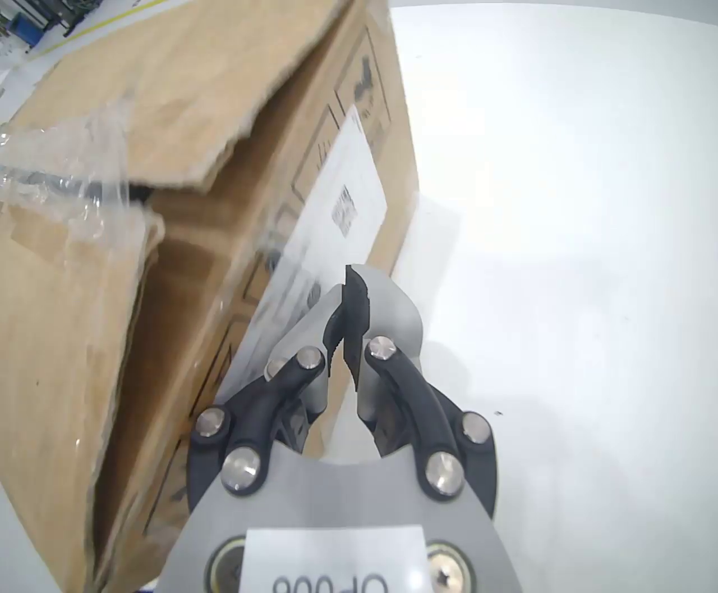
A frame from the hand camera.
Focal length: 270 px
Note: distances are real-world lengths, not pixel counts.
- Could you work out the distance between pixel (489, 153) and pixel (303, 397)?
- Around 24.6 centimetres.
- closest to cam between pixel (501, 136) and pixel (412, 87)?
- Pixel (501, 136).
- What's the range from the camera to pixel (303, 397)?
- Around 8.1 centimetres.
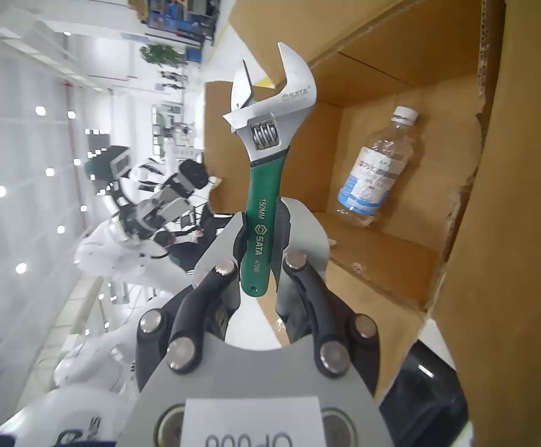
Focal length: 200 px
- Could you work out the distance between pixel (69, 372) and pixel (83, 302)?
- Around 687.0 centimetres.
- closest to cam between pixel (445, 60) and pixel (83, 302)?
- Pixel (445, 60).
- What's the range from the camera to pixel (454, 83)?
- Around 22.3 centimetres.
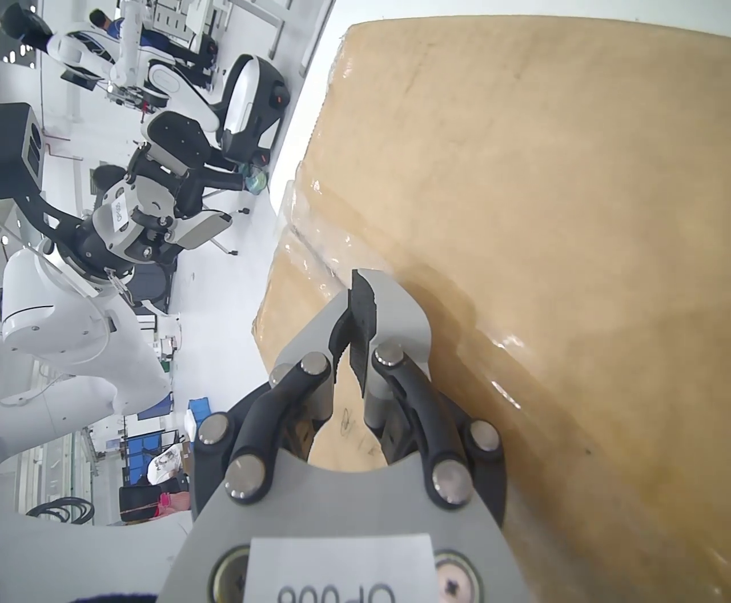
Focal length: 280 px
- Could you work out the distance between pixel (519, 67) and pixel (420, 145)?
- Around 3.6 centimetres.
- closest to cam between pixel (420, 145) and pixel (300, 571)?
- Pixel (300, 571).
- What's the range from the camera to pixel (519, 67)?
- Around 7.0 centimetres.
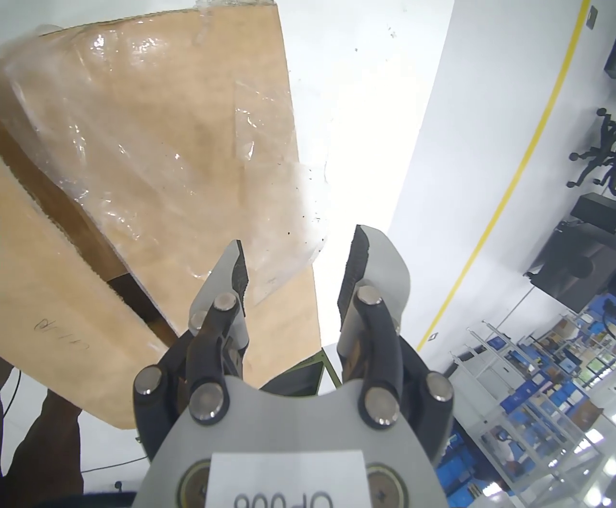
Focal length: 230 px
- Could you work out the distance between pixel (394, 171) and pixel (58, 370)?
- Around 45.3 centimetres.
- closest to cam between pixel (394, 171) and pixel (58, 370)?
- Pixel (58, 370).
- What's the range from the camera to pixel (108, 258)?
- Around 13.0 centimetres.
